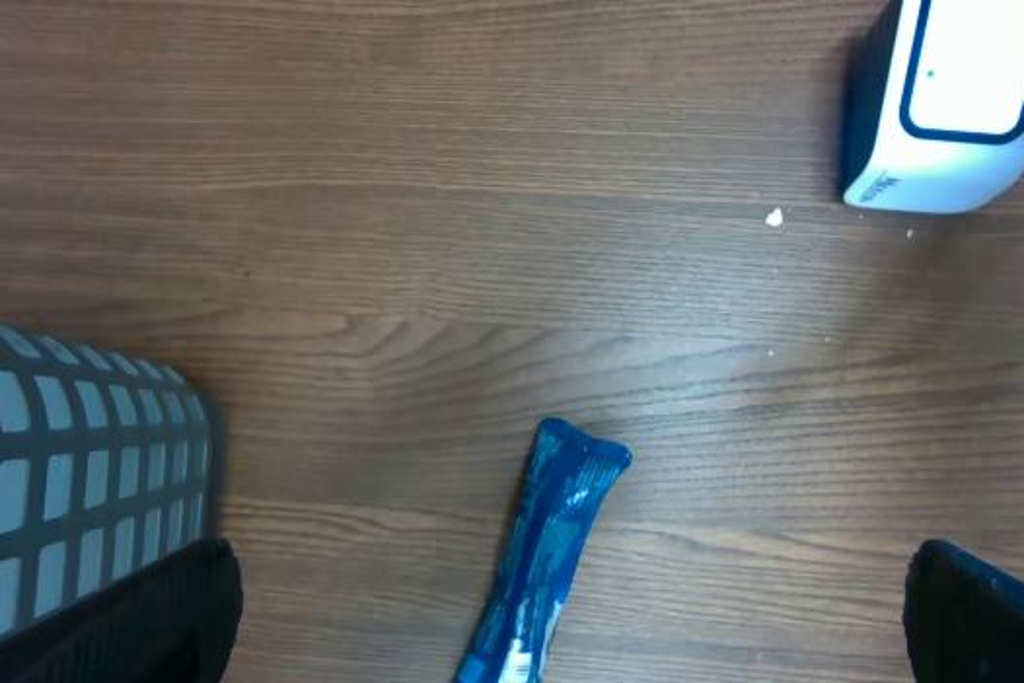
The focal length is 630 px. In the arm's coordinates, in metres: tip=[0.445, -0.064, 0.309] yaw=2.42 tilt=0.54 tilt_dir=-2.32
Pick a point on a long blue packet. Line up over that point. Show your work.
Long blue packet: at (581, 464)
Spot straight below the gripper: (555, 450)
Gap right in the picture ≈ 0.016 m
Gap up in the picture ≈ -0.007 m
Picture right, in the arm's axes = (cos(yaw), sin(yaw)) = (cos(2.42), sin(2.42)) = (-0.751, 0.661)
Picture up, in the arm's axes = (-sin(yaw), cos(yaw)) = (-0.661, -0.751)
Move = gap right × picture right + gap up × picture up = 0.016 × (-0.751, 0.661) + (-0.007) × (-0.661, -0.751) = (-0.007, 0.016) m
Goal = tip + move = (0.445, -0.064) + (-0.007, 0.016) = (0.438, -0.048) m
Length of the move = √((-0.007)² + 0.016²) = 0.017 m
Lined up to begin with (within 0.02 m)? 0.017 < 0.02, so yes
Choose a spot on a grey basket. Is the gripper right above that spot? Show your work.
Grey basket: at (78, 429)
Spot straight below the gripper: (555, 450)
Gap right in the picture ≈ -0.195 m
Gap up in the picture ≈ 0.015 m
Picture right, in the arm's axes = (cos(yaw), sin(yaw)) = (cos(2.42), sin(2.42)) = (-0.751, 0.661)
Picture up, in the arm's axes = (-sin(yaw), cos(yaw)) = (-0.661, -0.751)
Move = gap right × picture right + gap up × picture up = -0.195 × (-0.751, 0.661) + 0.015 × (-0.661, -0.751) = (0.137, -0.140) m
Goal = tip + move = (0.445, -0.064) + (0.137, -0.140) = (0.582, -0.204) m
Length of the move = √(0.137² + (-0.140)²) = 0.196 m
Lined up (within 0.02 m)? 0.196 ≥ 0.02, so no
